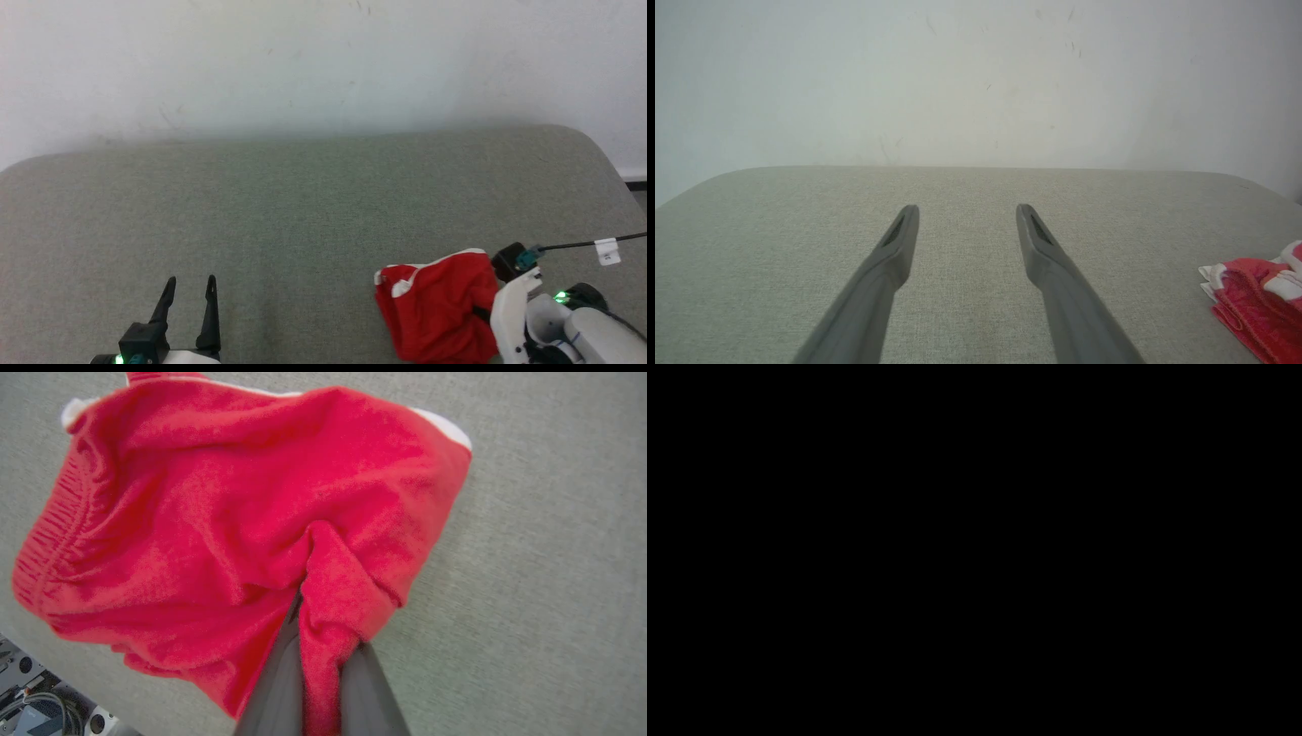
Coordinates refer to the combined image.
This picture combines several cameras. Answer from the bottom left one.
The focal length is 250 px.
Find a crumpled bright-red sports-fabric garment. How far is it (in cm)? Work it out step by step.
Pixel: (202, 498)
Edges: (203, 691), (268, 392)
Size in pixels = √((268 - 203)² + (691 - 392)²) = 306 px
Physical size ≈ 14.5 cm
Distance from the camera = focal length · physical size / size in pixels = 250 · 14.5 / 306 = 11.8 cm
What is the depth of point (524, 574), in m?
0.121
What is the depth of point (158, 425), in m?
0.120
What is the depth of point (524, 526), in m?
0.124
